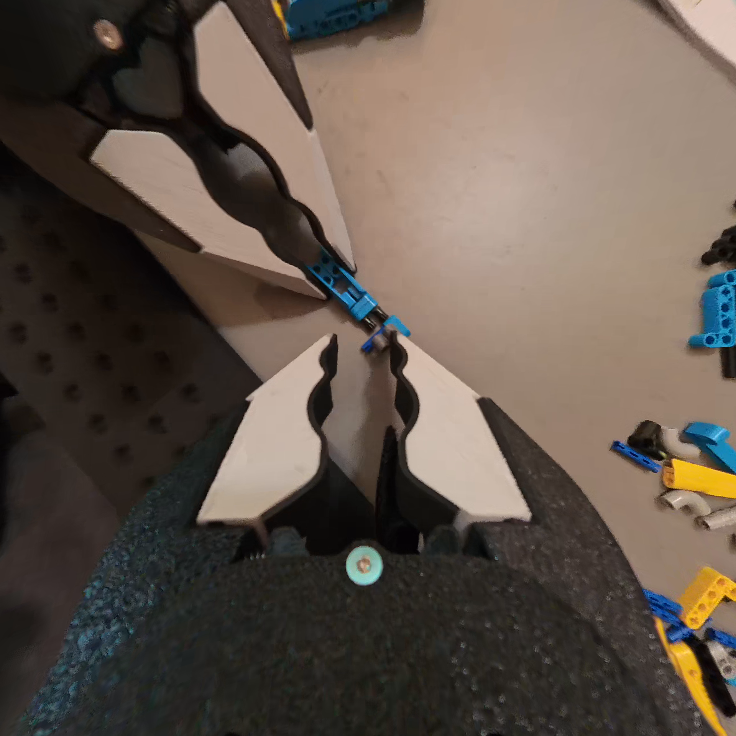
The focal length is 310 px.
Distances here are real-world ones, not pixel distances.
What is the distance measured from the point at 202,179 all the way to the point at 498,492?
0.469 ft

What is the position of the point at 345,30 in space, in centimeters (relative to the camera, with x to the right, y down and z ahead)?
(-1.3, -19.2, 17.6)

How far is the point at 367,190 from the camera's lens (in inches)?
6.91

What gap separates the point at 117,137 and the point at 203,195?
28 millimetres

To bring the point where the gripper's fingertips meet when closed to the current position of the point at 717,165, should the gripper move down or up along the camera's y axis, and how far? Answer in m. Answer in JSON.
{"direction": "up", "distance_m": 0.093}

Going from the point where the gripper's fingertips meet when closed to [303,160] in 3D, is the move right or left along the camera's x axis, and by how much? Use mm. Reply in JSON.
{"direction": "left", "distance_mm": 26}

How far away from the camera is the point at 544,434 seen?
0.170m

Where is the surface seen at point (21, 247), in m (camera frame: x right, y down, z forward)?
(-0.183, -0.064, 0.163)

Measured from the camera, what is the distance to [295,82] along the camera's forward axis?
0.113 metres

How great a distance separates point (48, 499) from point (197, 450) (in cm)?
18.9

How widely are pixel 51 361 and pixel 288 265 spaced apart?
13.7cm

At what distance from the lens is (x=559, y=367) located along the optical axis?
169 mm

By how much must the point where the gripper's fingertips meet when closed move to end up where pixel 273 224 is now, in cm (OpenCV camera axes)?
(-5.4, -6.7, 2.5)

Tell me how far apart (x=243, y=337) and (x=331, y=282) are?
60mm

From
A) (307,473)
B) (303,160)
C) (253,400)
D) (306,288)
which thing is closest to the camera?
(307,473)

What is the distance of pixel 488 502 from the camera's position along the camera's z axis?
6.5cm

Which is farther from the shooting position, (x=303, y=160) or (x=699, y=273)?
(x=699, y=273)

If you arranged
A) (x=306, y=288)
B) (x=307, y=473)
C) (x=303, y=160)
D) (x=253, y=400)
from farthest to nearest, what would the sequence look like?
(x=306, y=288), (x=303, y=160), (x=253, y=400), (x=307, y=473)

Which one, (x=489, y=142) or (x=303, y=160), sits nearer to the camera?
(x=303, y=160)

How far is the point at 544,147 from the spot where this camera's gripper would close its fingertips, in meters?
0.146

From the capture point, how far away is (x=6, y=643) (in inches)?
6.20

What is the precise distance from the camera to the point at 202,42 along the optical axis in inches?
3.89

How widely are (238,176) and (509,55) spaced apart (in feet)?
0.544

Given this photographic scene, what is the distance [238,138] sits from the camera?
0.119 metres

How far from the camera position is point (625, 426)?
0.167 metres

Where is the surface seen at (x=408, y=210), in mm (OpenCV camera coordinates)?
(23, -89, 174)

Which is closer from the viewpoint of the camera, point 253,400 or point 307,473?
point 307,473
